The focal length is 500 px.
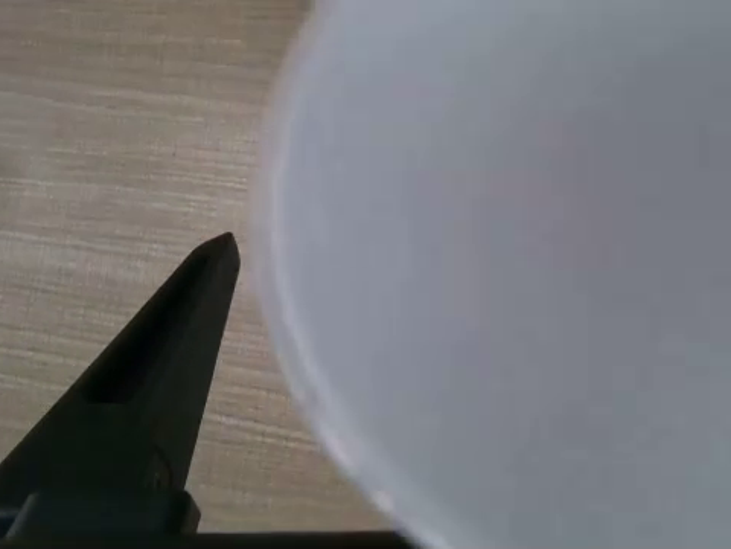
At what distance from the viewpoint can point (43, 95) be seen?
9.44 inches

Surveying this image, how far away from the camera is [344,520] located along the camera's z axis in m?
0.18

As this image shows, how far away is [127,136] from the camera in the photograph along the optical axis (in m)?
0.23

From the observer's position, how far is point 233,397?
0.20 metres

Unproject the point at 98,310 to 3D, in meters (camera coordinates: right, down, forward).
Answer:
(-0.112, 0.015, 0.215)

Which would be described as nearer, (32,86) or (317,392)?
(317,392)

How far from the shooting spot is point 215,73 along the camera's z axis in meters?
0.22

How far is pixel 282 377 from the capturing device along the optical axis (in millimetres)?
193

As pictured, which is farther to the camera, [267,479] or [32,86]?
[32,86]

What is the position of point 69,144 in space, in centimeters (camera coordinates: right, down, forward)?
(-13.4, -5.9, 23.2)

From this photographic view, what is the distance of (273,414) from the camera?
7.53 inches

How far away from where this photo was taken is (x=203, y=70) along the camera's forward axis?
22.1 cm

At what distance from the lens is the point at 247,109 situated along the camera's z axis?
0.700ft

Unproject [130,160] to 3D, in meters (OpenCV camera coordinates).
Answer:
(-0.103, -0.050, 0.223)

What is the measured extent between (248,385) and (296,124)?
0.11 meters

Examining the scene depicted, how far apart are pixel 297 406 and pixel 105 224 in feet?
0.38

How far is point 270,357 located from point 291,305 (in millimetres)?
22

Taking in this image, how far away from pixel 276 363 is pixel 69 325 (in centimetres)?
9.5

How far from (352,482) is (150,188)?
5.81 inches

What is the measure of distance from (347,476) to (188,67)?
18.5cm
